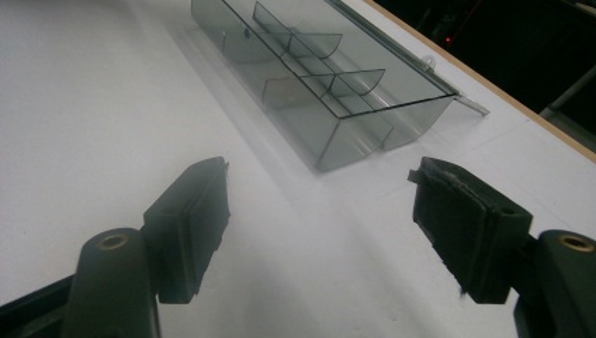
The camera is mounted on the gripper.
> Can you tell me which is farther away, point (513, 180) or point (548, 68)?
point (548, 68)
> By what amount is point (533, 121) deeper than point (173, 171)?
approximately 19.2 centimeters
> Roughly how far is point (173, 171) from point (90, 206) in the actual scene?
approximately 3.9 centimeters
